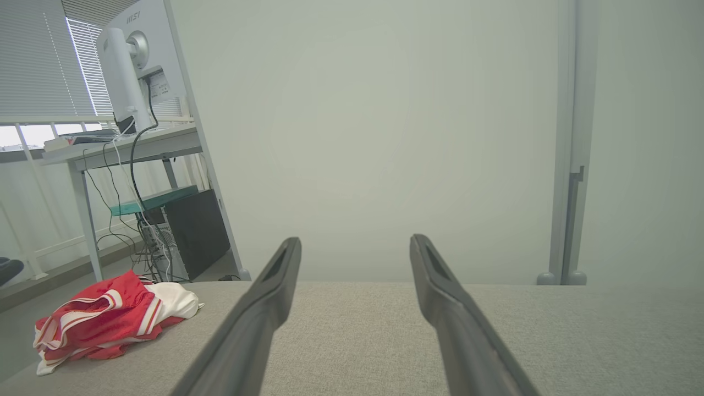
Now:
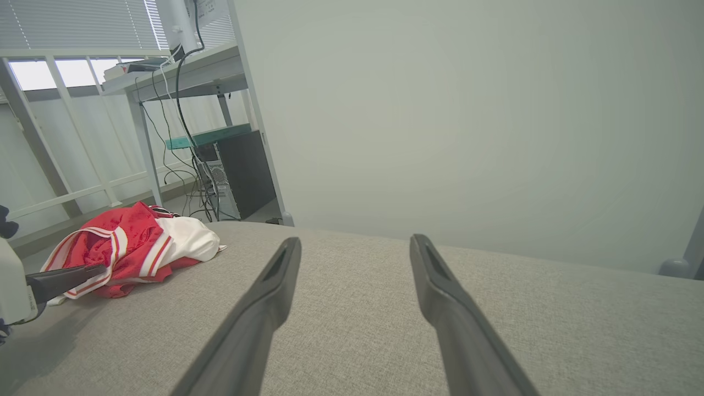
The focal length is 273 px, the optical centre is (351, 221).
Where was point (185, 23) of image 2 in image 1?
[140, 104]
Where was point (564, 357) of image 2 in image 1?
hidden
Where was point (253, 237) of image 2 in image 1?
[226, 293]
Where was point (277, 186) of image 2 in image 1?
[234, 245]
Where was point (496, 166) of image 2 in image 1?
[414, 217]
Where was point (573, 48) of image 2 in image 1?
[450, 138]
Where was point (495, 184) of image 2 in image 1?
[416, 231]
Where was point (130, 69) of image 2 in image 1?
[76, 141]
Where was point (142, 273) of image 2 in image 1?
[140, 332]
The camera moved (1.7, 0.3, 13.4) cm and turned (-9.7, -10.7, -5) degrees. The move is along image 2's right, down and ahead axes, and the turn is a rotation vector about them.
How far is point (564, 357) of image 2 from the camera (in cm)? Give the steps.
Match in image 1: hidden, so can't triangulate
Estimated depth ≈ 18.9 cm
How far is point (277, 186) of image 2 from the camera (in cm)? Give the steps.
Match in image 1: (234, 245)
Lens distortion: small
With the camera's turn undone = (234, 245) rotated by (9.7, 10.7, 5) degrees = (291, 191)
Parallax in x = 291 − 277 = 14 px
Pixels from centre = 291 − 351 = -60 px
Depth = (focal length × move right − pixels from centre × move ahead) / parallax = (273 × 1.7 − (-60) × 13.4) / 14 = (464.1 − (-804)) / 14 = 1268.1 / 14 = 90.6 cm
